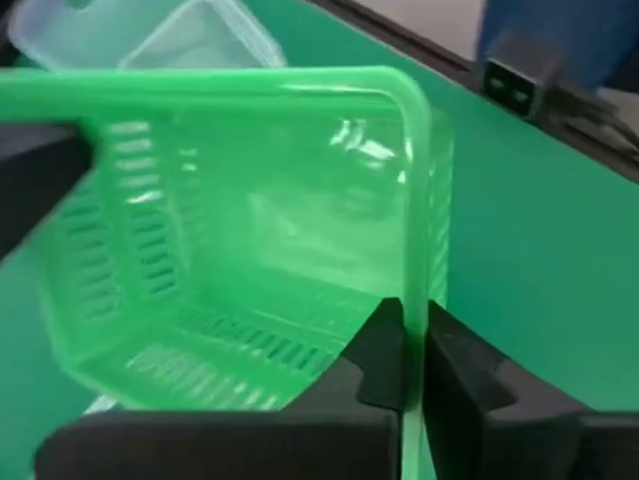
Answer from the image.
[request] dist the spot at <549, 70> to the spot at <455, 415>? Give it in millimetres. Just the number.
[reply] 246
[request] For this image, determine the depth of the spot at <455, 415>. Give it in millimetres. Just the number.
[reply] 69
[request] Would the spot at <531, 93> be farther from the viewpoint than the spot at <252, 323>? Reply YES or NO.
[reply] YES
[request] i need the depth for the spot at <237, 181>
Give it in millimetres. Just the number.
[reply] 184
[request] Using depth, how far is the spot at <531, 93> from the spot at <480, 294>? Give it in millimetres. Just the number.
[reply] 129
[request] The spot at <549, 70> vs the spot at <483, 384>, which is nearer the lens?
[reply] spot at <483, 384>
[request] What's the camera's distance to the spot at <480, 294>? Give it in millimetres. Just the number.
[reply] 284
